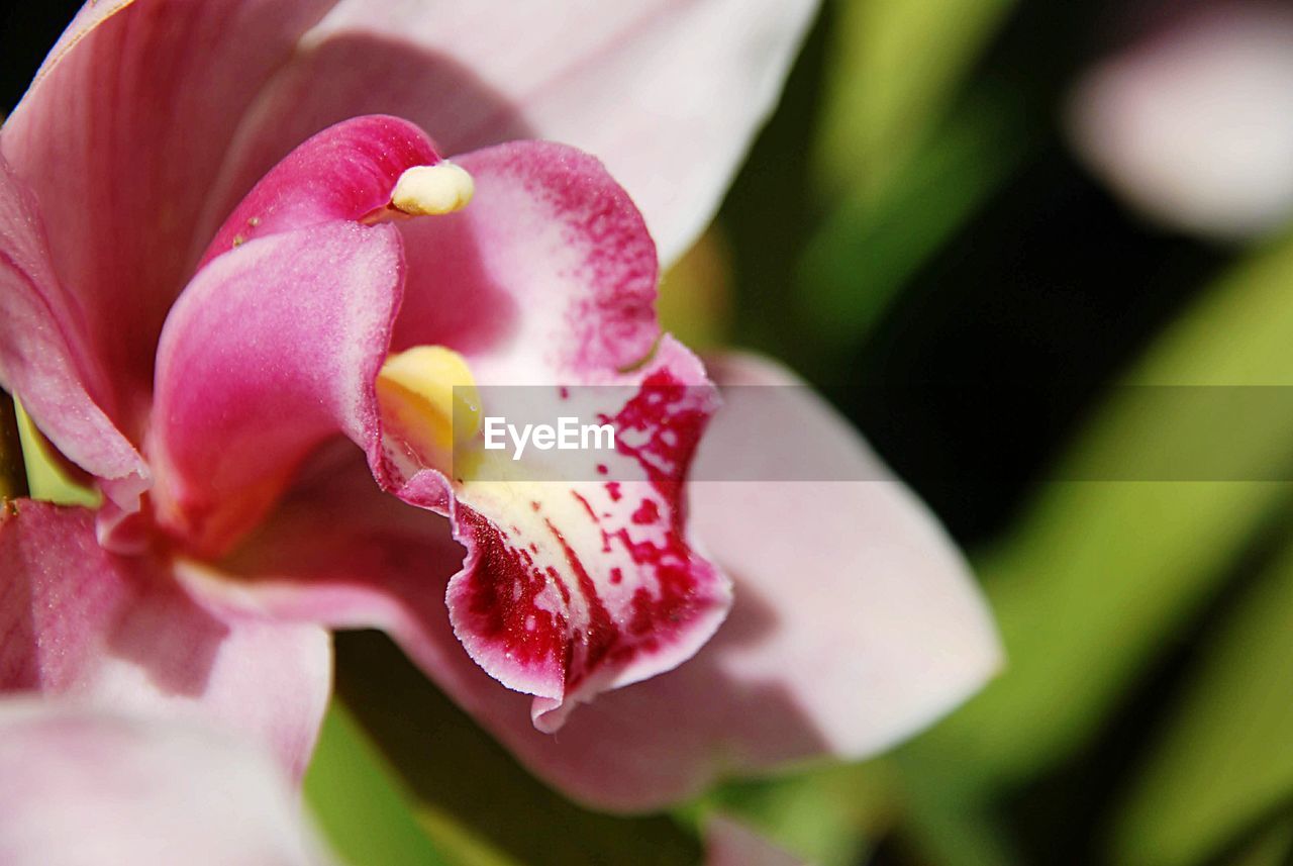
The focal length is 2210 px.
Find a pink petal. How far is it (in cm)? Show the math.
Pixel: (774, 643)
Edge pixels: (262, 601), (980, 601)
Span in the image = 980 − 262 = 718 px
Actual span ≈ 4.2 cm
Distance from the camera = focal length × actual span / span in the image = 2210 × 4.2 / 718 = 12.9 cm
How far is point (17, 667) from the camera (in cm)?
10.5
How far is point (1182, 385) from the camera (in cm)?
15.6
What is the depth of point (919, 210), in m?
0.163
